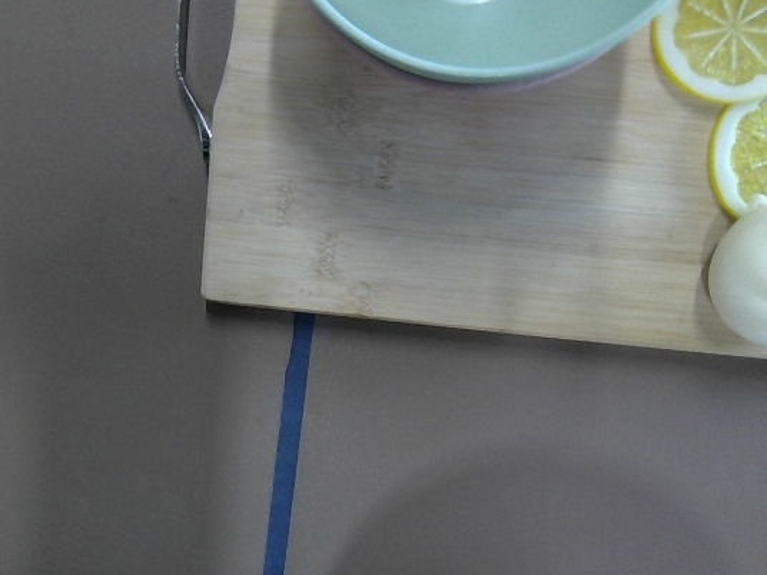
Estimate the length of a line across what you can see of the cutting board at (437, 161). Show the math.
Physical span ~ 20.1 cm
Opposite edges: (215, 139), (711, 190)
Span in the image = sqrt((711 - 215)**2 + (190 - 139)**2) = 499 px
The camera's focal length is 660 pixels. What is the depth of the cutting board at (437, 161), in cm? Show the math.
Depth = focal length * physical span / span in the image = 660 * 20.1 / 499 = 26.6 cm
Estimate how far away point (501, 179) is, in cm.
26.8
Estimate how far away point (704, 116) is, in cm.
26.1
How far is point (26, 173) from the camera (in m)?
0.289
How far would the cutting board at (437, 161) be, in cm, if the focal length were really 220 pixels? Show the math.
Depth = focal length * physical span / span in the image = 220 * 20.1 / 499 = 8.9 cm
